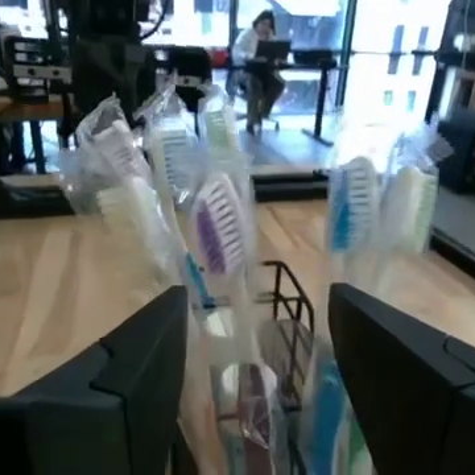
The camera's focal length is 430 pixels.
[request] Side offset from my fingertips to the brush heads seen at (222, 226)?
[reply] 0.012 m left
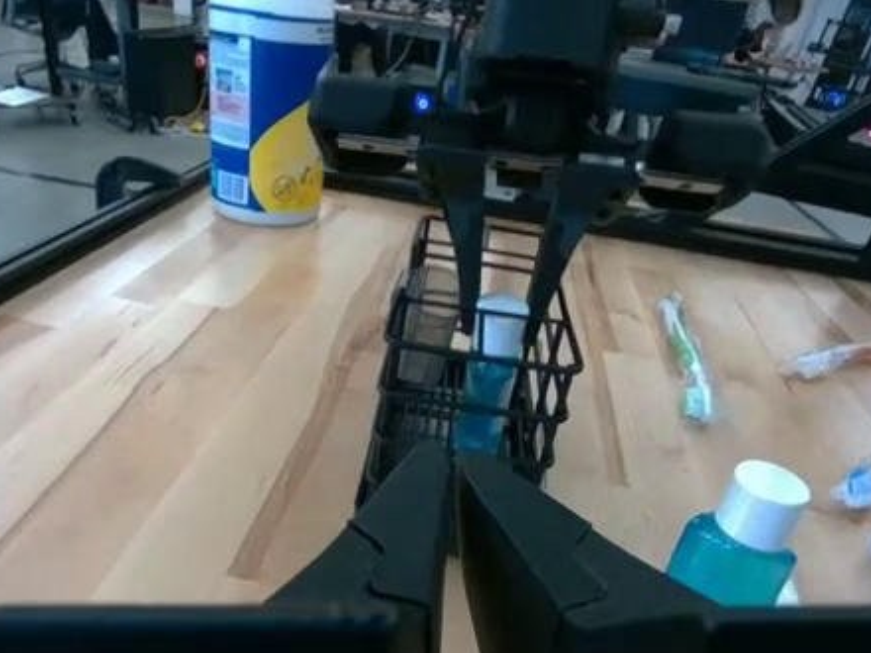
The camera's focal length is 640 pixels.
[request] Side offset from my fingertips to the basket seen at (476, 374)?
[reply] 0.026 m right
